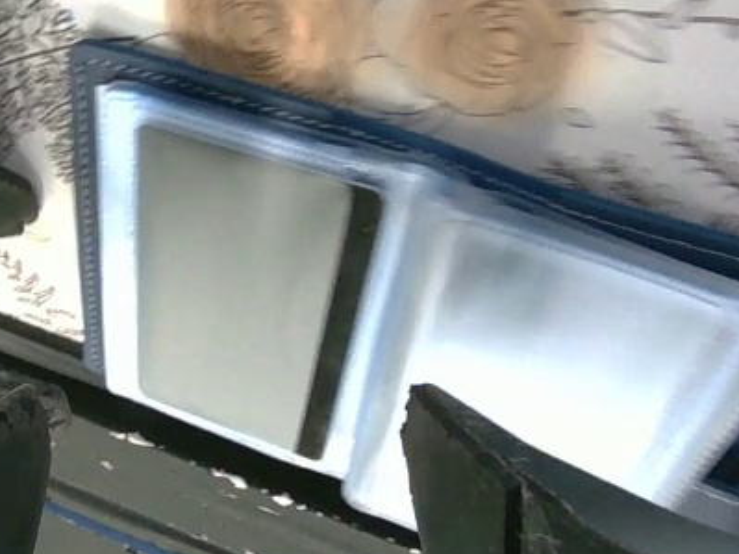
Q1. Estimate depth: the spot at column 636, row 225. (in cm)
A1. About 15.6 centimetres

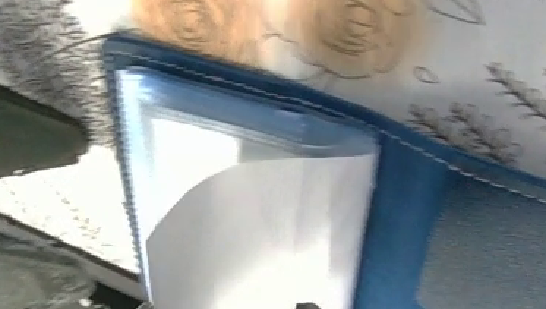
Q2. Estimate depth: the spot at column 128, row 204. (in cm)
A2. About 21.6 centimetres

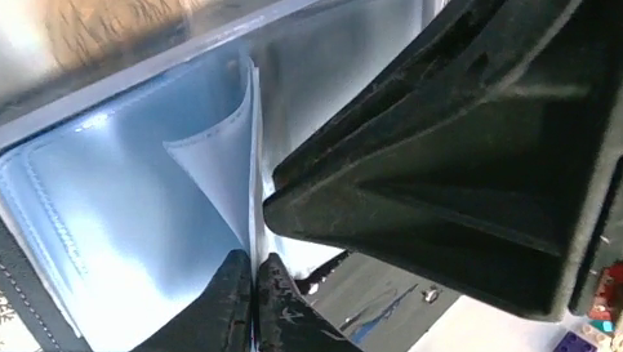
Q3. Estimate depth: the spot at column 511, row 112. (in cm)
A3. About 11.4 centimetres

